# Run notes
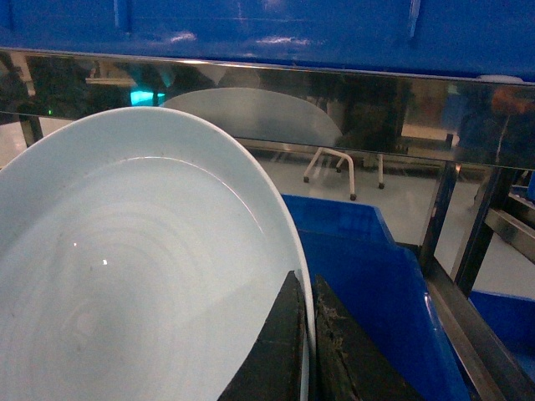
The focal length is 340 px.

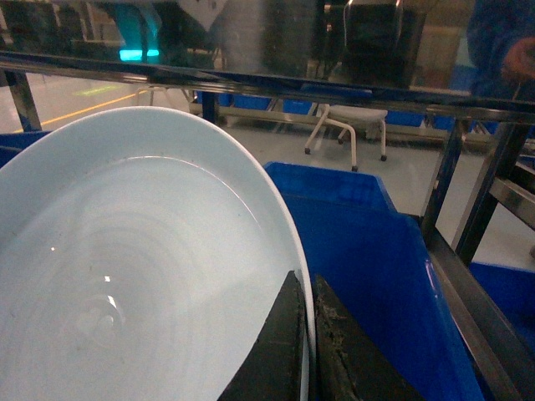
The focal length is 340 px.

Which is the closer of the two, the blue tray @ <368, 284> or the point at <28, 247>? the point at <28, 247>
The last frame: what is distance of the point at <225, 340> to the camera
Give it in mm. around 111 mm
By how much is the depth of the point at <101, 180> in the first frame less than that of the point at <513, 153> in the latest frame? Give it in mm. 610 mm
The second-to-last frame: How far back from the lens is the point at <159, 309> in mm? around 122 mm
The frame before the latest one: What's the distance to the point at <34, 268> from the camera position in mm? around 143 mm
